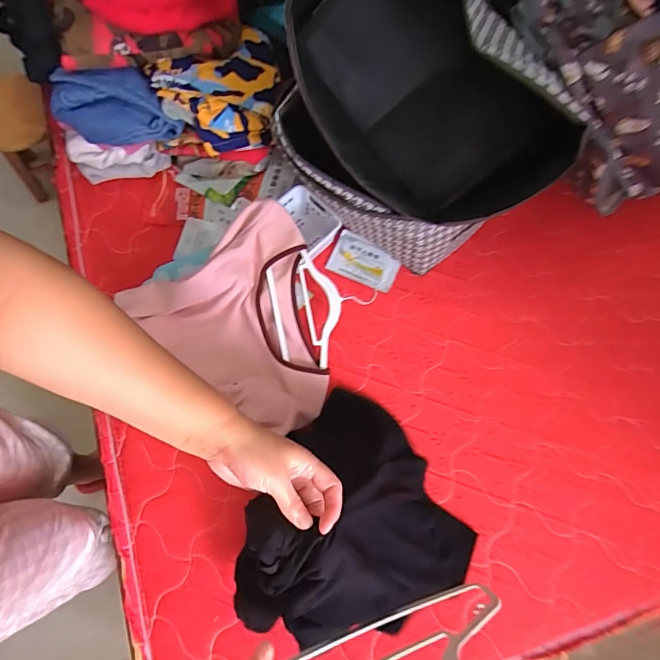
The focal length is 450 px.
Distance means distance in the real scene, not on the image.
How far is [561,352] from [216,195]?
764 mm

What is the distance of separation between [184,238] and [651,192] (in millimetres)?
914

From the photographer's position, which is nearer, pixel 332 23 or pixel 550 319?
pixel 332 23

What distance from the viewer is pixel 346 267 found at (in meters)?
0.909

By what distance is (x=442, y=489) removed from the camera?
2.582ft

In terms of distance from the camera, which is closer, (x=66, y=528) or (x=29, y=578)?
(x=29, y=578)

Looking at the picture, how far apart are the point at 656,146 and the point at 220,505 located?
3.062 feet

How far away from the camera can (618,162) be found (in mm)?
789

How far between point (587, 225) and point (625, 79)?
13.36 inches

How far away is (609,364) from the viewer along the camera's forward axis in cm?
83.3

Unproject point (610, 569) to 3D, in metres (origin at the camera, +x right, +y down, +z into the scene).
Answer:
(0.460, 0.393, 0.734)

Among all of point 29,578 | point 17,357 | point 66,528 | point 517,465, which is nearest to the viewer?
point 17,357

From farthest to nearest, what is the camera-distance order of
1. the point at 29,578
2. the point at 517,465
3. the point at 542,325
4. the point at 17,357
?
the point at 542,325, the point at 517,465, the point at 29,578, the point at 17,357

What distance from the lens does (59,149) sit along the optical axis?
1.002 metres

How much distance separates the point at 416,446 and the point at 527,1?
2.379 feet

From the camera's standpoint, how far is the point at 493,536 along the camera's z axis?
0.757 metres

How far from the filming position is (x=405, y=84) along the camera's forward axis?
73.3 centimetres

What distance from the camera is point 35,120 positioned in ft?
3.914

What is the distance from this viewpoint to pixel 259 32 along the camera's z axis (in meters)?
0.946

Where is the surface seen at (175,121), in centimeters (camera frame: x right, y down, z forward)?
(-30.3, -40.8, 87.6)

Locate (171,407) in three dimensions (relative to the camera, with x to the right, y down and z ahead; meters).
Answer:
(-0.136, 0.067, 0.386)

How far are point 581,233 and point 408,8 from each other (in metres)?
0.540

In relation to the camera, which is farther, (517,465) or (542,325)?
(542,325)
